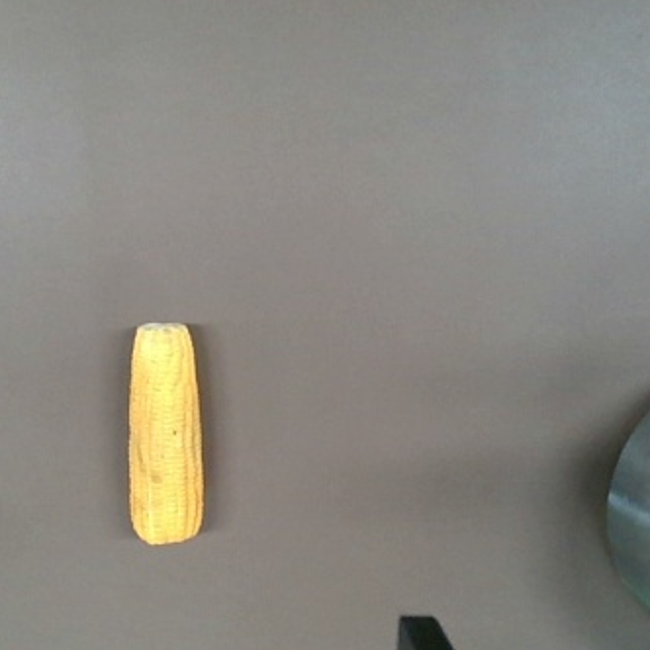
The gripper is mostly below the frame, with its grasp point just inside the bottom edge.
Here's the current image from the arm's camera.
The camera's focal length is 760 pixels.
(1) Distance between end-effector fingertips and the perforated steel steamer bowl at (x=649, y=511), in metres? A rough figure will do. Leave out the unit.
Solution: 0.44
(2) Should the hand be moved left or right to match up with the corn?
Solution: left
(3) How far in front of the end effector tip, along its axis, is the corn, in metres? A rough figure will do. Leave out the unit.
Solution: 0.34
